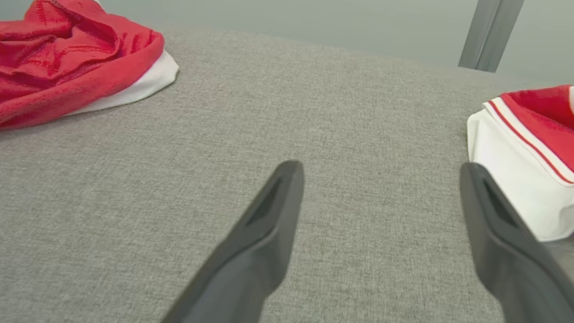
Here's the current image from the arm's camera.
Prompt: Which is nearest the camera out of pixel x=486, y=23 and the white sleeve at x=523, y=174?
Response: white sleeve at x=523, y=174

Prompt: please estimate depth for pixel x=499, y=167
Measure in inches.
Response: 9.5

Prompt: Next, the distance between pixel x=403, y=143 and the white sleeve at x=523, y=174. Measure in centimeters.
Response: 8.5

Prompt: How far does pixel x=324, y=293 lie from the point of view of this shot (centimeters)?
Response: 18.6

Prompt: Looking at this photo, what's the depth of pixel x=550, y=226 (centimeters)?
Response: 19.7

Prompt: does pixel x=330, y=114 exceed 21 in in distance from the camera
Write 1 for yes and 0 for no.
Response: 0

